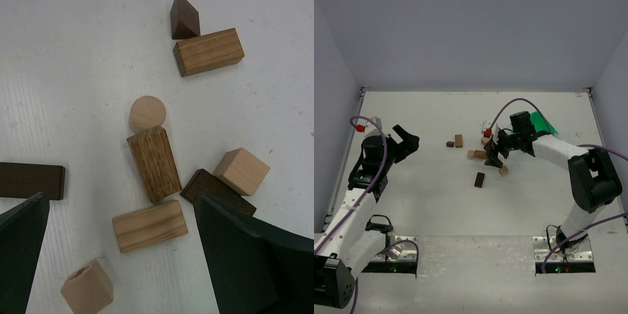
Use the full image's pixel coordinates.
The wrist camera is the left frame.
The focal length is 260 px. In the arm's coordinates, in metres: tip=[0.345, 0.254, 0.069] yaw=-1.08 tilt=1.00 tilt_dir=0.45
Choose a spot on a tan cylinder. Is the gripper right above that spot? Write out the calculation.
Tan cylinder: at (146, 113)
Going straight down, the gripper lands at: (119, 192)
Gap right in the image ≈ 0.022 m
Gap up in the image ≈ 0.064 m
Image right, in the arm's axes = (cos(yaw), sin(yaw)) = (cos(-1.08), sin(-1.08)) = (0.471, -0.882)
Image up, in the arm's axes = (-sin(yaw), cos(yaw)) = (0.882, 0.471)
Move = gap right × image right + gap up × image up = 0.022 × (0.471, -0.882) + 0.064 × (0.882, 0.471) = (0.067, 0.011) m
Target = tip + move = (0.345, 0.254) + (0.067, 0.011) = (0.412, 0.265) m
Distance to move = √(0.067² + 0.011²) = 0.068 m
Lined up (within 0.02 m)? 0.068 ≥ 0.02, so no
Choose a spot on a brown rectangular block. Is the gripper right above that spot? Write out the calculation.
Brown rectangular block: at (153, 163)
Going straight down, the gripper lands at: (119, 192)
Gap right in the image ≈ 0.026 m
Gap up in the image ≈ 0.023 m
Image right, in the arm's axes = (cos(yaw), sin(yaw)) = (cos(-1.08), sin(-1.08)) = (0.471, -0.882)
Image up, in the arm's axes = (-sin(yaw), cos(yaw)) = (0.882, 0.471)
Move = gap right × image right + gap up × image up = 0.026 × (0.471, -0.882) + 0.023 × (0.882, 0.471) = (0.033, -0.012) m
Target = tip + move = (0.345, 0.254) + (0.033, -0.012) = (0.378, 0.242) m
Distance to move = √(0.033² + (-0.012)²) = 0.035 m
Lined up (within 0.02 m)? 0.035 ≥ 0.02, so no
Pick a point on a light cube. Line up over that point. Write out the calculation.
Light cube: at (86, 285)
Going straight down, the gripper lands at: (119, 192)
Gap right in the image ≈ -0.025 m
Gap up in the image ≈ -0.070 m
Image right, in the arm's axes = (cos(yaw), sin(yaw)) = (cos(-1.08), sin(-1.08)) = (0.471, -0.882)
Image up, in the arm's axes = (-sin(yaw), cos(yaw)) = (0.882, 0.471)
Move = gap right × image right + gap up × image up = -0.025 × (0.471, -0.882) + (-0.070) × (0.882, 0.471) = (-0.074, -0.011) m
Target = tip + move = (0.345, 0.254) + (-0.074, -0.011) = (0.271, 0.243) m
Distance to move = √((-0.074)² + (-0.011)²) = 0.075 m
Lined up before the move (within 0.02 m)? 0.075 ≥ 0.02, so no
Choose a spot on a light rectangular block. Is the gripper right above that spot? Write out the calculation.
Light rectangular block: at (150, 226)
Going straight down, the gripper lands at: (119, 192)
Gap right in the image ≈ 0.025 m
Gap up in the image ≈ -0.028 m
Image right, in the arm's axes = (cos(yaw), sin(yaw)) = (cos(-1.08), sin(-1.08)) = (0.471, -0.882)
Image up, in the arm's axes = (-sin(yaw), cos(yaw)) = (0.882, 0.471)
Move = gap right × image right + gap up × image up = 0.025 × (0.471, -0.882) + (-0.028) × (0.882, 0.471) = (-0.013, -0.035) m
Target = tip + move = (0.345, 0.254) + (-0.013, -0.035) = (0.332, 0.219) m
Distance to move = √((-0.013)² + (-0.035)²) = 0.037 m
Lined up (within 0.02 m)? 0.037 ≥ 0.02, so no
